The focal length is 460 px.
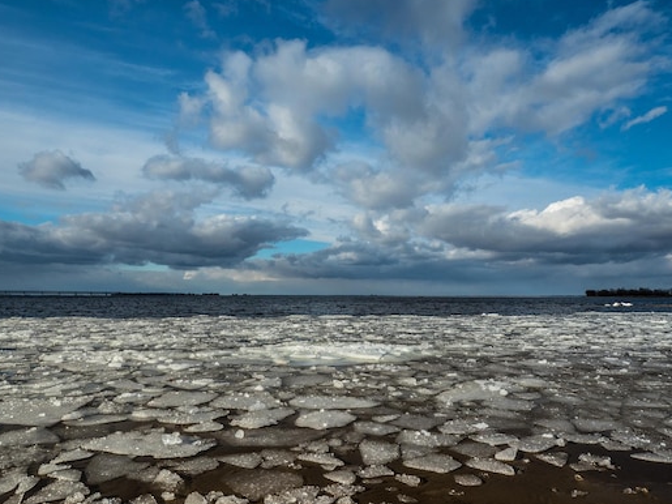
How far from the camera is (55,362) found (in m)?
6.81

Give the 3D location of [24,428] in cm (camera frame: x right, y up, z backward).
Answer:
(-250, -142, -359)

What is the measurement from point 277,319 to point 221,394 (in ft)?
47.6

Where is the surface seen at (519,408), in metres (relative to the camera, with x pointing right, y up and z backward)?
(1.78, -1.52, -4.41)

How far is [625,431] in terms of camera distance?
3680mm

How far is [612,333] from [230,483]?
42.2ft

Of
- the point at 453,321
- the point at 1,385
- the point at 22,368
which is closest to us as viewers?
the point at 1,385

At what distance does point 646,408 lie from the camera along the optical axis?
4.45 m

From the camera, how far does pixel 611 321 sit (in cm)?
1809

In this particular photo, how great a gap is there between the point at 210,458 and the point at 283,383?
2.50 metres

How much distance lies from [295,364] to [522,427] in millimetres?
3807

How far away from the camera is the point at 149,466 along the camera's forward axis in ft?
9.42

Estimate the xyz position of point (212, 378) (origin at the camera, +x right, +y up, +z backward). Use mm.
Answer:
(-1592, -1630, -5814)

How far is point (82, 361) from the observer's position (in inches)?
274

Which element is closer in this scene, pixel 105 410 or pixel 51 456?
pixel 51 456

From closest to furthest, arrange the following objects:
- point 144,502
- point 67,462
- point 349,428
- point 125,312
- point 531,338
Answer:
point 144,502
point 67,462
point 349,428
point 531,338
point 125,312

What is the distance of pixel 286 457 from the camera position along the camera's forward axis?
3067mm

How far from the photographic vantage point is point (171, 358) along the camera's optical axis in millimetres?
7338

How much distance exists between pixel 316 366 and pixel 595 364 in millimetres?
4295

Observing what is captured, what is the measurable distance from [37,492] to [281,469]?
1.37 meters

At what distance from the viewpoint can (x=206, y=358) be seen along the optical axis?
7432 millimetres

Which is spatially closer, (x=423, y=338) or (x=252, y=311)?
(x=423, y=338)
